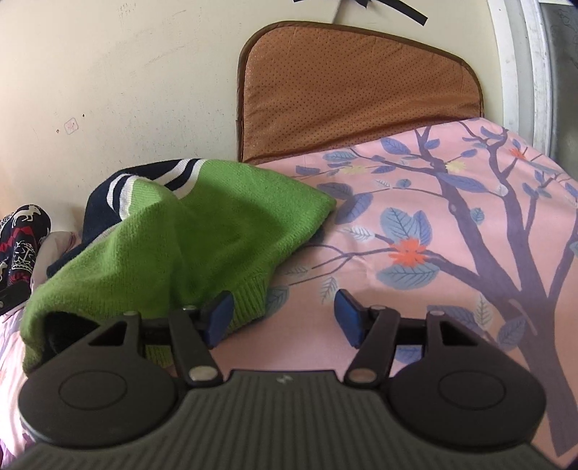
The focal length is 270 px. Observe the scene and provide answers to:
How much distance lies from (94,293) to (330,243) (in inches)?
6.50

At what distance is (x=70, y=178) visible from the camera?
15.68 inches

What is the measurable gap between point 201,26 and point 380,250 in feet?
1.173

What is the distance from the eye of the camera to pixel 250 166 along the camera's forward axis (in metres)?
0.245

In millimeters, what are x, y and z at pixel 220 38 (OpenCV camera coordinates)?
(-81, -262, 291)

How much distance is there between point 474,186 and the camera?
7.71 inches

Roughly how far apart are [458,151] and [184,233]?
0.306m

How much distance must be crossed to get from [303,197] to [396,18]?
31.4 centimetres

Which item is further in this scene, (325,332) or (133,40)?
(133,40)

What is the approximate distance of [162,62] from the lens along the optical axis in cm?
30.4

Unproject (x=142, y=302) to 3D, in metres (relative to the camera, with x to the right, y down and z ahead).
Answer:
(-0.075, 0.039, 0.129)

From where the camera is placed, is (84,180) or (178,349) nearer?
(178,349)

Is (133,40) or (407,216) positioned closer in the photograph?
(407,216)

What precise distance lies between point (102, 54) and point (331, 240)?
0.433m

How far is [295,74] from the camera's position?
310 millimetres

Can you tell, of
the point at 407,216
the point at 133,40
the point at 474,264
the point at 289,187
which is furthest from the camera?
the point at 133,40

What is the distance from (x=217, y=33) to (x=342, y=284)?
348mm

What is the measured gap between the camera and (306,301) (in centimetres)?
17.3

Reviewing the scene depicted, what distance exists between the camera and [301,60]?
299 mm

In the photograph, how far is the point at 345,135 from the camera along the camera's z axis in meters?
0.350

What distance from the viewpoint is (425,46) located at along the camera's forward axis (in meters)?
0.278

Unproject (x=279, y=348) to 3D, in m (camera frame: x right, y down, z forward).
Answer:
(0.000, 0.070, 0.150)

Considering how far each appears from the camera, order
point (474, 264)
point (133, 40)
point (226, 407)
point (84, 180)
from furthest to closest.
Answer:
point (84, 180)
point (133, 40)
point (474, 264)
point (226, 407)
